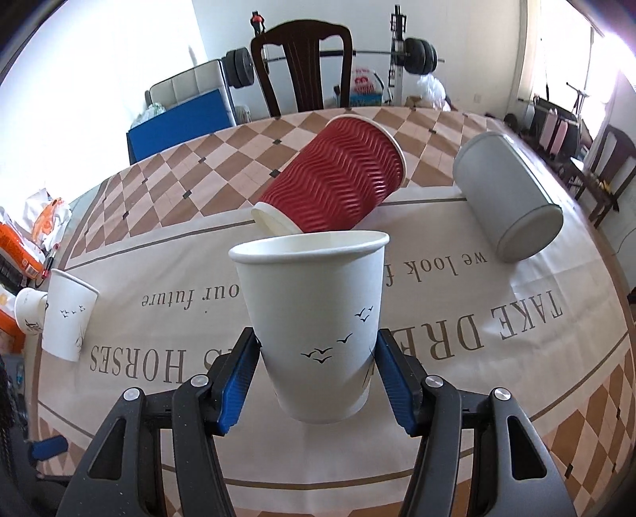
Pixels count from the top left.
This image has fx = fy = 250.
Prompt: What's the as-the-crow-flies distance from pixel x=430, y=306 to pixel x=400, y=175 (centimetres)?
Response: 11.1 cm

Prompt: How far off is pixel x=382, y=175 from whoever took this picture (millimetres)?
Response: About 178 mm from the camera.

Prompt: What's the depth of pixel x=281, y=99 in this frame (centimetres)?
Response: Roughly 179.8 cm from the viewpoint.

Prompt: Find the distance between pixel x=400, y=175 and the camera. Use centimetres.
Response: Roughly 19.0 cm from the viewpoint.

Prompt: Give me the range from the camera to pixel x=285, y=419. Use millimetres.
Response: Its depth is about 143 mm.

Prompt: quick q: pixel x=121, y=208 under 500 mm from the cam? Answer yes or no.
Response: yes

